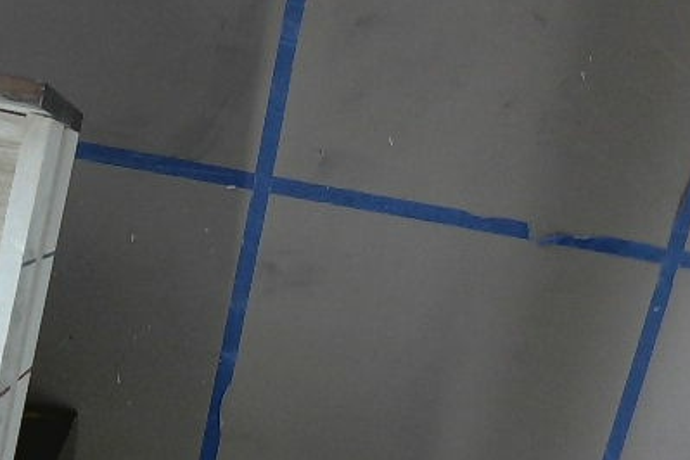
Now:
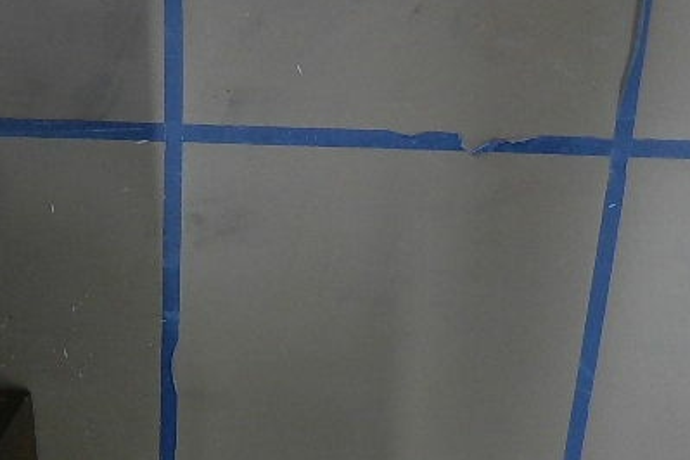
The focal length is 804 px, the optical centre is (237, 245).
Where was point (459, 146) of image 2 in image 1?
[526, 234]
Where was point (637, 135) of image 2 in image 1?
[688, 248]
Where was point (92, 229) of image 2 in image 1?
[168, 262]
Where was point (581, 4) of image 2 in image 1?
[656, 122]
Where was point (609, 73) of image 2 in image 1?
[671, 188]
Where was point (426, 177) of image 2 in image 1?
[491, 259]
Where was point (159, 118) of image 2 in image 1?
[251, 167]
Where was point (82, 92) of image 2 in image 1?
[182, 132]
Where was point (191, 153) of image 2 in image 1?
[275, 204]
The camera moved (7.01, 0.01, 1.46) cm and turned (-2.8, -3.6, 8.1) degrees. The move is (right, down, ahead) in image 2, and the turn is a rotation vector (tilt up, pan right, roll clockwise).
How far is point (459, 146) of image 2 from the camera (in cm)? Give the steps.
Same point in image 1: (526, 234)
Lens distortion: small
Without the rotation = (526, 234) rotated by (2.8, 3.6, -8.1) degrees = (578, 149)
Shift in x = 578 − 459 = 119 px
Pixels from centre = 578 − 237 = 341 px
Depth = (focal length × move right − pixels from centre × move ahead) / shift = (804 × 7.01 − 341 × 1.46) / 119 = (5636.04 − 497.86) / 119 = 5138.18 / 119 = 43.2 cm
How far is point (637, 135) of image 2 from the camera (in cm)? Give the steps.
Same point in image 1: (688, 248)
Lens distortion: small
Without the rotation = (688, 248) rotated by (2.8, 3.6, -8.1) degrees = (751, 138)
Shift in x = 751 − 637 = 114 px
Pixels from centre = 751 − 237 = 514 px
Depth = (focal length × move right − pixels from centre × move ahead) / shift = (804 × 7.01 − 514 × 1.46) / 114 = (5636.04 − 750.44) / 114 = 4885.6 / 114 = 42.9 cm
